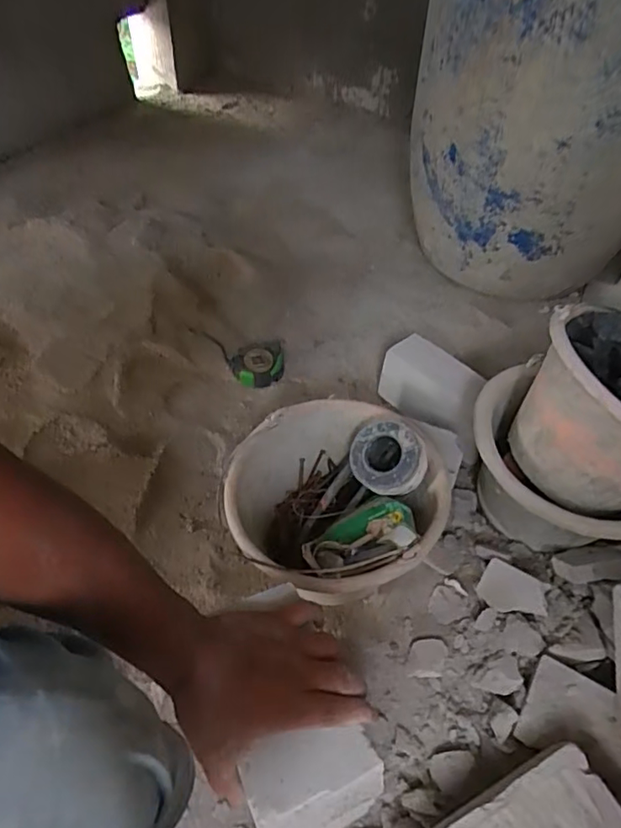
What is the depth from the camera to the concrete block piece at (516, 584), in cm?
68.8
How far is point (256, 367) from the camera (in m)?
0.933
